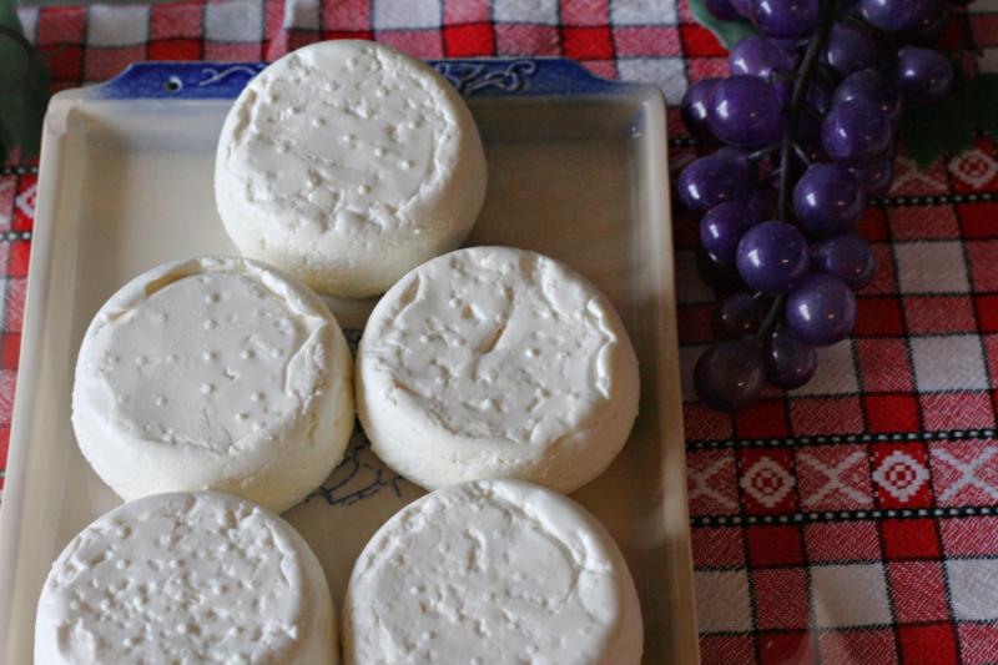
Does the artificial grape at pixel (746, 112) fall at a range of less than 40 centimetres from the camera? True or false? false
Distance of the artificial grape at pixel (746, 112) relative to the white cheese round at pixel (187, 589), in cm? 27.3
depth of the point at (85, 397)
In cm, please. 63.7
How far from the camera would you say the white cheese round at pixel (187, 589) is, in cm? 60.1
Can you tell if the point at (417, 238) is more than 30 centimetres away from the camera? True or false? true
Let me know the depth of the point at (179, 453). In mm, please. 626
